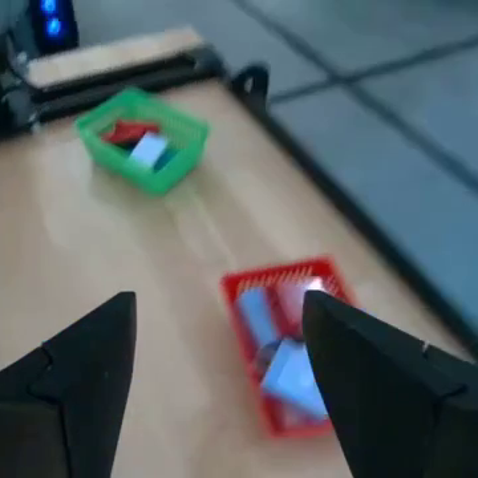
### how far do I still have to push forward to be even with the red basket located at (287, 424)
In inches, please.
7.3 inches along the approach axis.

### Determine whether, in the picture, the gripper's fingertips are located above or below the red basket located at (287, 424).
The gripper's fingertips appear above the red basket located at (287, 424) in the picture.

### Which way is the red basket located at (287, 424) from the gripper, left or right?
Right.

